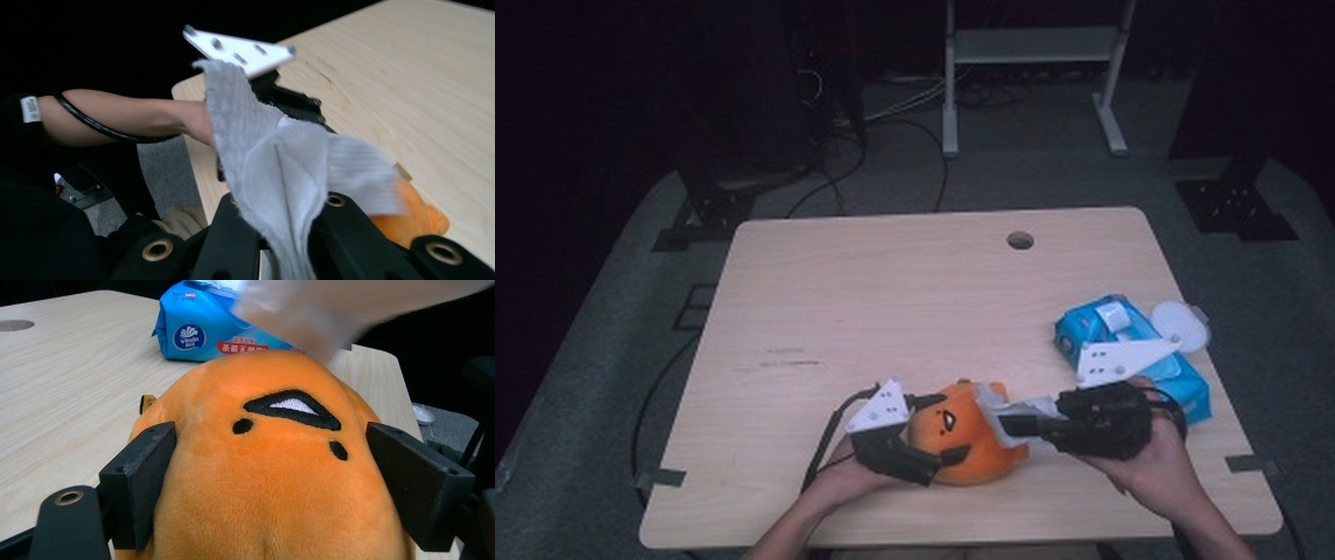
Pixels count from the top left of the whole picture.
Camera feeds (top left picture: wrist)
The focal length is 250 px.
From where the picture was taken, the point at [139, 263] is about 5.4 cm away.
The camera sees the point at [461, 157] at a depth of 28.2 cm.
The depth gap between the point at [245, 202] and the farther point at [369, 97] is 30.9 cm.
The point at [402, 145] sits 31.1 cm from the camera.
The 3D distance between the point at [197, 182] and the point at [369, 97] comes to 28.1 cm.
